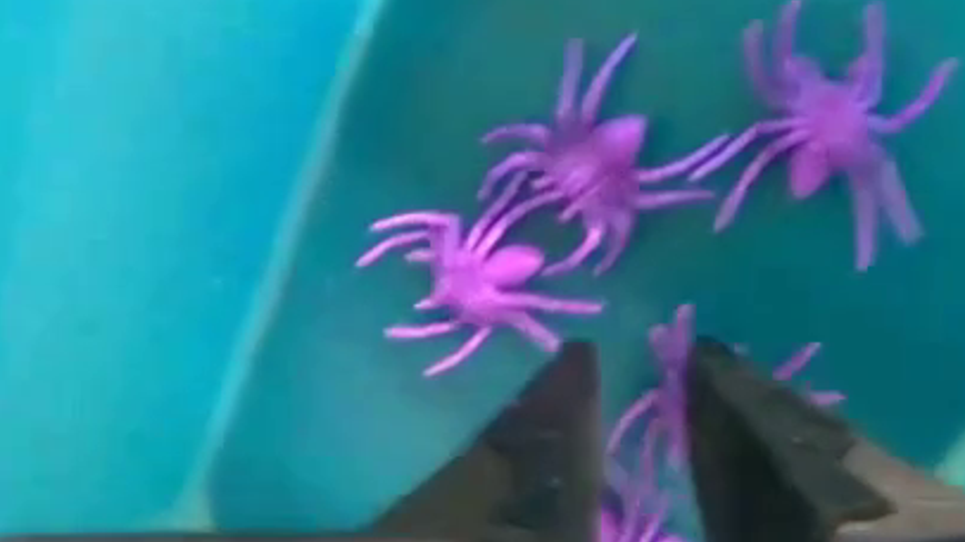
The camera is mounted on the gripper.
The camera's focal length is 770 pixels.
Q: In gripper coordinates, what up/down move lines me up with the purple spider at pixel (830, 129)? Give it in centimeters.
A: 3.3 centimeters up
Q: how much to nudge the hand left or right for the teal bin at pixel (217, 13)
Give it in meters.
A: 0.054 meters left
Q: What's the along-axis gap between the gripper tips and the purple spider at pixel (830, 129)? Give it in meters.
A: 0.008 meters
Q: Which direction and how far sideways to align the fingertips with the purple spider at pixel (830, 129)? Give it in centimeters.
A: 2.4 centimeters right
